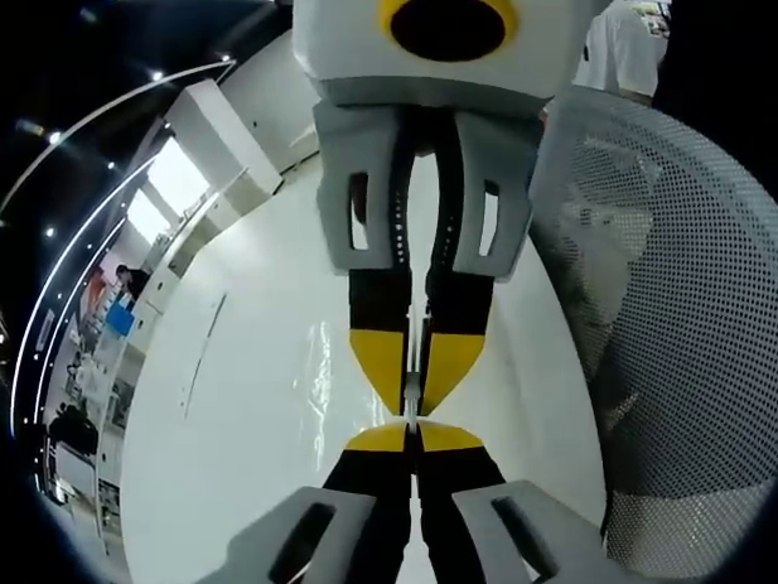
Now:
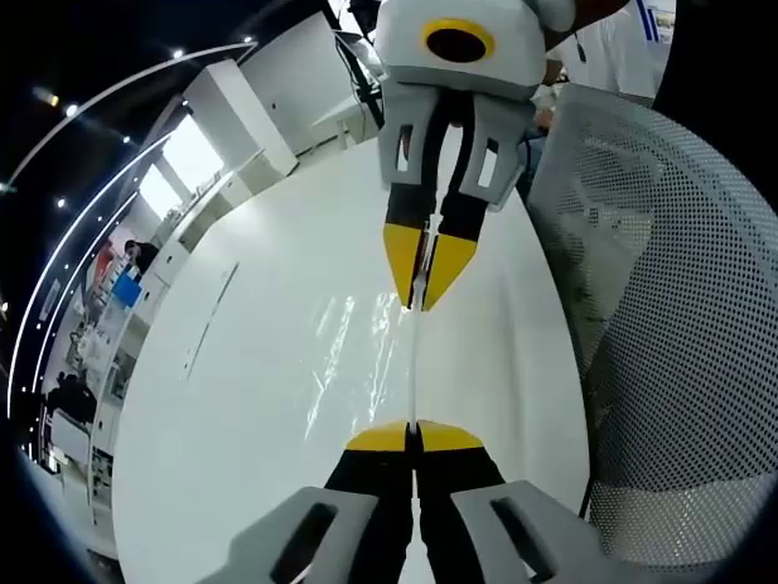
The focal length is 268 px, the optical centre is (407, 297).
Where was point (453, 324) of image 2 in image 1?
hidden
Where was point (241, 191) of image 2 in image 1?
[228, 212]
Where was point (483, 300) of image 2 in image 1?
hidden
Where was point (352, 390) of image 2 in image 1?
[353, 416]
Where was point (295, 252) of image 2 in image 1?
[284, 274]
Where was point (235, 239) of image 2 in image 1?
[223, 262]
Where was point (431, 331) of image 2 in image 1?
hidden
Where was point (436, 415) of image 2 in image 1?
hidden
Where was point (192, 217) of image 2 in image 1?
[180, 241]
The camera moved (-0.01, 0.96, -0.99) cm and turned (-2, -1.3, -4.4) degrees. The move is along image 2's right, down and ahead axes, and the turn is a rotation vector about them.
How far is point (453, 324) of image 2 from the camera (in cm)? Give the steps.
Same point in image 1: hidden, so can't triangulate
Depth ≈ 24.4 cm
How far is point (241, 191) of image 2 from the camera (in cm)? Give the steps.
Same point in image 1: (228, 212)
Lens distortion: too large to triangulate
Depth ≈ 261.1 cm
